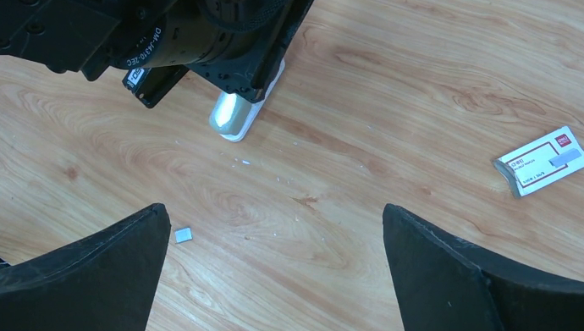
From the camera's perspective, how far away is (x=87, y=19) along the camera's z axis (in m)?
0.134

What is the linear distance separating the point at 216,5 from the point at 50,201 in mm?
322

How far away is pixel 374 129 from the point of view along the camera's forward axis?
0.364 m

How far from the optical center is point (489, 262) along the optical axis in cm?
8.8

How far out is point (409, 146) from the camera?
0.356 metres

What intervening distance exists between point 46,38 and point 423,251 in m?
0.154

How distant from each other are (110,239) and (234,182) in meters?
0.265

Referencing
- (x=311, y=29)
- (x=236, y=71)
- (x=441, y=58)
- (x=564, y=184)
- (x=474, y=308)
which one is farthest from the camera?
(x=311, y=29)

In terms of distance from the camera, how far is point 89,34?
0.141 meters

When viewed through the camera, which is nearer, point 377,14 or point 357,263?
point 357,263

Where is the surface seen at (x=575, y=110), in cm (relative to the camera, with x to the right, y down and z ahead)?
(26.3, -5.1, 34.7)

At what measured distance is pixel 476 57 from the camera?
1.214ft

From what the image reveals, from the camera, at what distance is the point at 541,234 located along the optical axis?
325 mm

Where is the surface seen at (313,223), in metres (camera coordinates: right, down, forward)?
(0.020, 0.055, 0.349)

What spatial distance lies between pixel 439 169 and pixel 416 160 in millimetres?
22

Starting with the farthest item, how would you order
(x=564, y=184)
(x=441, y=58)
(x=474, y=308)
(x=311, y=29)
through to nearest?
(x=311, y=29) → (x=441, y=58) → (x=564, y=184) → (x=474, y=308)

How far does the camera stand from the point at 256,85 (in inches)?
10.82

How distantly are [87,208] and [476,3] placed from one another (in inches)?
18.16

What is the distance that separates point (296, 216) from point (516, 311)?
287 mm

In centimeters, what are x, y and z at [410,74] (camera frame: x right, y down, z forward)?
(11.9, -9.1, 37.3)

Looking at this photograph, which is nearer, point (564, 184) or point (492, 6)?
point (564, 184)

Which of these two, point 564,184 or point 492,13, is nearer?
point 564,184

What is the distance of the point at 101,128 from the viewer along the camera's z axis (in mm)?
398
